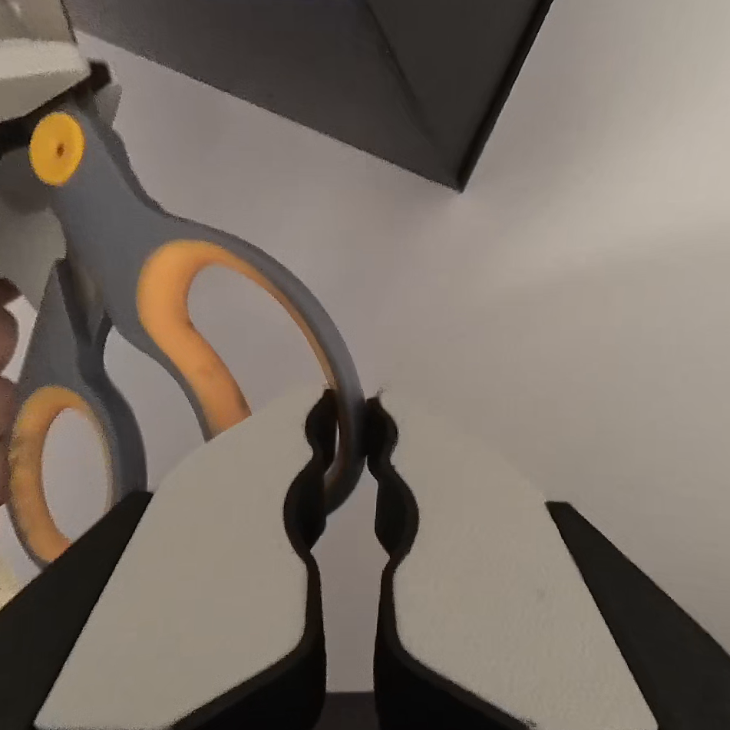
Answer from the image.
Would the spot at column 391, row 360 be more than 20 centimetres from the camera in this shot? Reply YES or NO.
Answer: YES
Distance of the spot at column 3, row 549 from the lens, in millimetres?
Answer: approx. 445 millimetres
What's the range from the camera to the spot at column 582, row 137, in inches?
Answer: approx. 13.3 inches
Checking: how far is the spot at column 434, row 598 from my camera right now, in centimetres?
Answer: approx. 7.5 centimetres
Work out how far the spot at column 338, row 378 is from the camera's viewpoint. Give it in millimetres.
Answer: approx. 128 millimetres
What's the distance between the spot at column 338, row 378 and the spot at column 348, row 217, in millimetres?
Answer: approx. 262 millimetres
